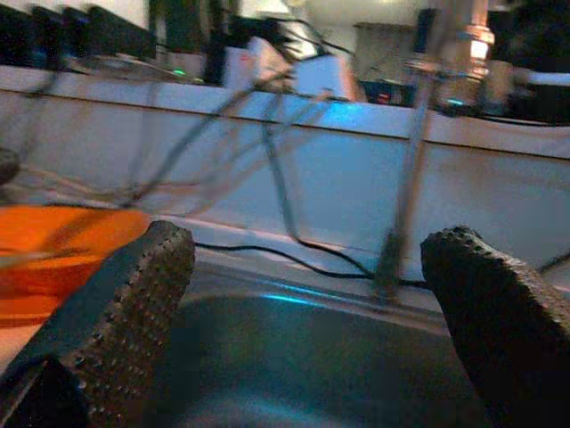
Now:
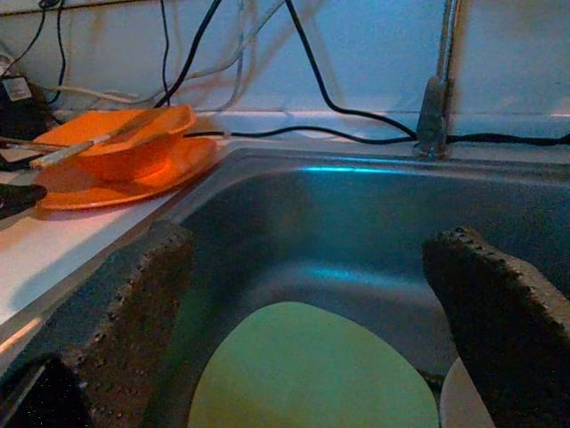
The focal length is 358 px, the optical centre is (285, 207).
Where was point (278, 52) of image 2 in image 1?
[251, 177]
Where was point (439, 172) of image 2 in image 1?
[390, 317]
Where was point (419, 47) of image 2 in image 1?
[378, 198]
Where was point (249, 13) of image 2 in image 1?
[229, 142]
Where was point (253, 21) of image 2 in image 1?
[231, 149]
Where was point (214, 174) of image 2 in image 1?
hidden
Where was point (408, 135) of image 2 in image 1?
[362, 273]
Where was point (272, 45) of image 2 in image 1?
[246, 170]
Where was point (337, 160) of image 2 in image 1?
[294, 290]
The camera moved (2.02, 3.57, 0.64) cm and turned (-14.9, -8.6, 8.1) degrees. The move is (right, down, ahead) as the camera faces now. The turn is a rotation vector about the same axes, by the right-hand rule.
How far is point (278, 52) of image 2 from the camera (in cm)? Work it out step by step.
Same point in image 1: (251, 177)
Lens distortion: small
Corrected for the turn = (251, 177) rotated by (14.9, 8.6, -8.1) degrees = (294, 81)
Disparity in y = 81 − 52 = 29 px
Pixels from centre = 81 − 207 = -126 px
Depth = (focal length × move down − pixels from centre × move ahead) ÷ disparity = (358 × 3.57 − (-126) × 0.64) ÷ 29 = (1278.06 − (-80.64)) ÷ 29 = 1358.7 ÷ 29 = 46.9 cm
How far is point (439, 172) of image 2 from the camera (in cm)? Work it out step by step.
Same point in image 1: (390, 317)
Lens distortion: small
Corrected for the turn = (390, 317) rotated by (14.9, 8.6, -8.1) degrees = (454, 204)
Disparity in y = 204 − 172 = 32 px
Pixels from centre = 204 − 207 = -3 px
Depth = (focal length × move down − pixels from centre × move ahead) ÷ disparity = (358 × 3.57 − (-3) × 0.64) ÷ 32 = (1278.06 − (-1.92)) ÷ 32 = 1279.98 ÷ 32 = 40.0 cm
